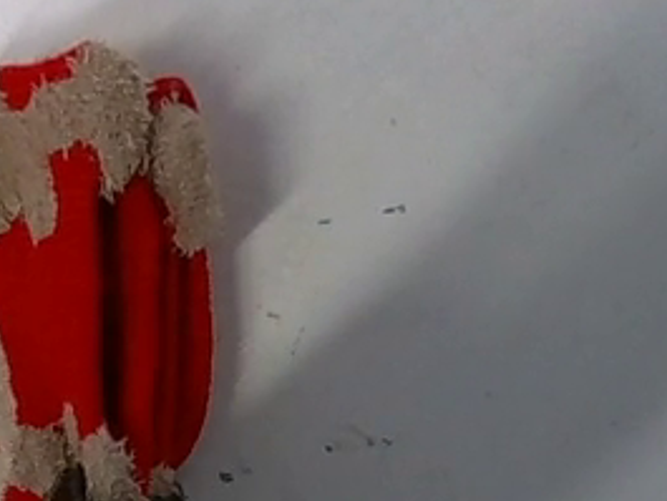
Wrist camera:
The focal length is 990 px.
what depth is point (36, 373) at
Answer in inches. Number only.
5.6
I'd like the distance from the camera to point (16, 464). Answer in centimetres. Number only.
14.4
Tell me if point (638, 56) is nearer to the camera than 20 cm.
Yes
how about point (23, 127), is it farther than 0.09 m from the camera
Yes
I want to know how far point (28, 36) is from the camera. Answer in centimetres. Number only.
15.0
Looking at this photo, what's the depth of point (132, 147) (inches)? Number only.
5.3
